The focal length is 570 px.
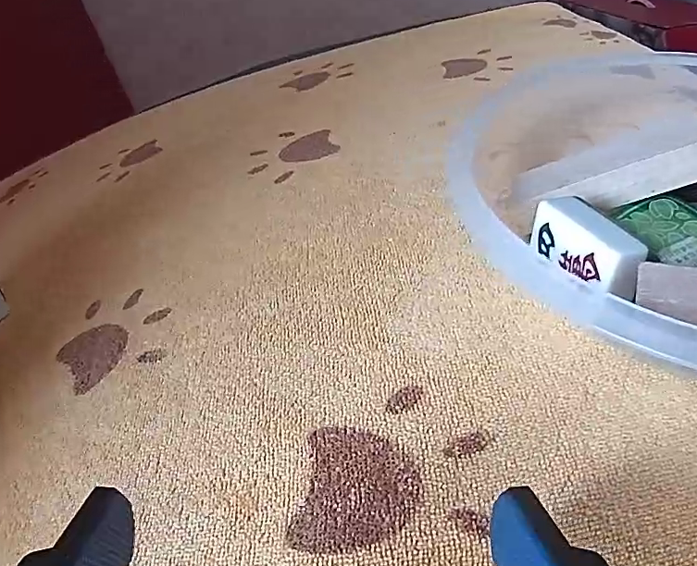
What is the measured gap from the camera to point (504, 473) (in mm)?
147

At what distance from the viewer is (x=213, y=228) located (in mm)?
295

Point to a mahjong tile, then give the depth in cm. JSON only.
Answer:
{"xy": [586, 251], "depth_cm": 16.8}

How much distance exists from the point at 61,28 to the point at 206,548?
1414 millimetres

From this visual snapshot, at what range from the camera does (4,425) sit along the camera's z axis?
0.717 feet

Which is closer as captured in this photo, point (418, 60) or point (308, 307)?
point (308, 307)

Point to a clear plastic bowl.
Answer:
(466,172)

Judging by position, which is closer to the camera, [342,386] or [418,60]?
[342,386]

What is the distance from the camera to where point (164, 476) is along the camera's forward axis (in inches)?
6.92

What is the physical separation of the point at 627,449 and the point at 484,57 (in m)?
0.343

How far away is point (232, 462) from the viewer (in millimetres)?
174

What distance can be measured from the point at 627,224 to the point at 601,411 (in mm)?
70

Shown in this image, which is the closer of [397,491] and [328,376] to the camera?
[397,491]

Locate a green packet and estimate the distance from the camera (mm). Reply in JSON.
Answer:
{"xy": [683, 237], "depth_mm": 172}

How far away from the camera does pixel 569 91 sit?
0.922ft

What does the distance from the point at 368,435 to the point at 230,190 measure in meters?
0.200

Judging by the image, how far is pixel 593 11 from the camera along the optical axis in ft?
3.838

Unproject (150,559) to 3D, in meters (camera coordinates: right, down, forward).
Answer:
(-0.060, 0.083, 0.151)

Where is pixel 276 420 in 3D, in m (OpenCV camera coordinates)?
(-0.024, 0.045, 0.183)

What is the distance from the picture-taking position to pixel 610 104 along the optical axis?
0.968 ft
